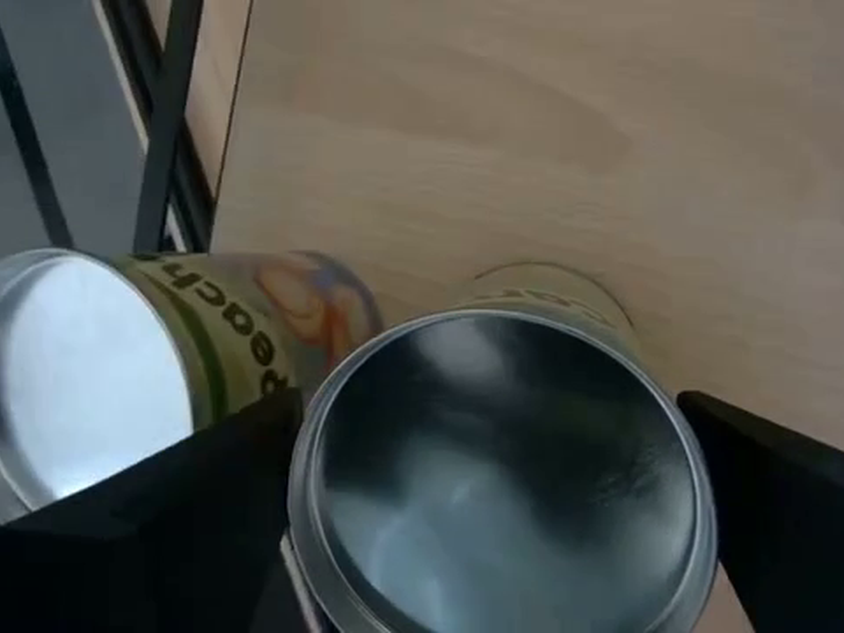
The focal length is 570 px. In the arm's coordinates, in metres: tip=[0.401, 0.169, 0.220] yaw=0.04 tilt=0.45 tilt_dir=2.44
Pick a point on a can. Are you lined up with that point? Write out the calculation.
Can: at (108, 352)
Going straight down, the gripper lands at: (503, 421)
Gap right in the picture ~ -0.070 m
Gap up in the picture ~ 0.014 m
Picture right, in the arm's axes = (cos(yaw), sin(yaw)) = (cos(0.04), sin(0.04)) = (0.999, 0.040)
Picture up, in the arm's axes = (-sin(yaw), cos(yaw)) = (-0.040, 0.999)
Move = gap right * picture right + gap up * picture up = -0.070 * (0.999, 0.040) + 0.014 * (-0.040, 0.999) = (-0.070, 0.011) m
Target = tip + move = (0.401, 0.169) + (-0.070, 0.011) = (0.331, 0.180) m
Distance to move = sqrt((-0.070)**2 + 0.011**2) = 0.071 m
Lined up (within 0.02 m)? 0.071 >= 0.02, so no
